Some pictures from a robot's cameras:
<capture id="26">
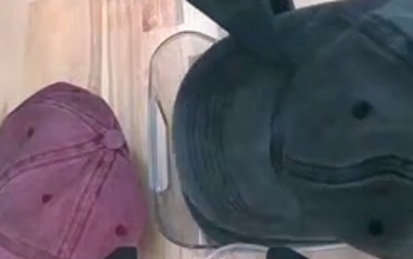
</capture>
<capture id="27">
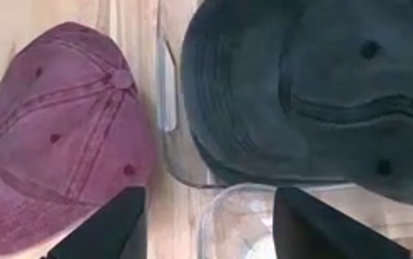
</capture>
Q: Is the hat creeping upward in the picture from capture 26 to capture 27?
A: yes
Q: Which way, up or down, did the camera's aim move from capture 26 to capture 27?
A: down
